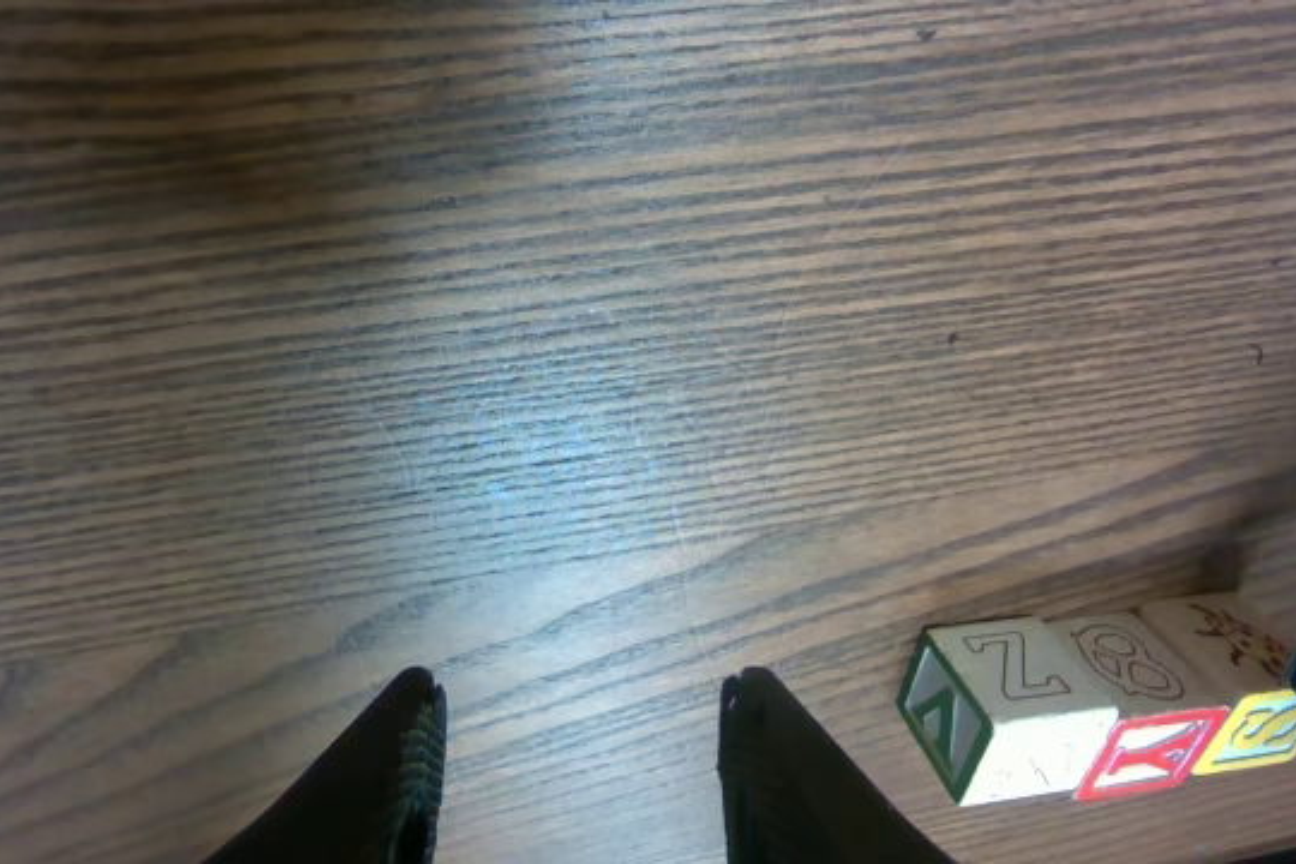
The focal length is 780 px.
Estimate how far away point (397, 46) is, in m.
0.108
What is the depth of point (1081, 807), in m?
0.251
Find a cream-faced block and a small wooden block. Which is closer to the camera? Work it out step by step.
Cream-faced block: at (1006, 711), depth ≈ 16.9 cm
Small wooden block: at (1208, 625), depth ≈ 19.2 cm
Compare the depths: 16.9 < 19.2
Answer: cream-faced block
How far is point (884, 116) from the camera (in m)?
0.123
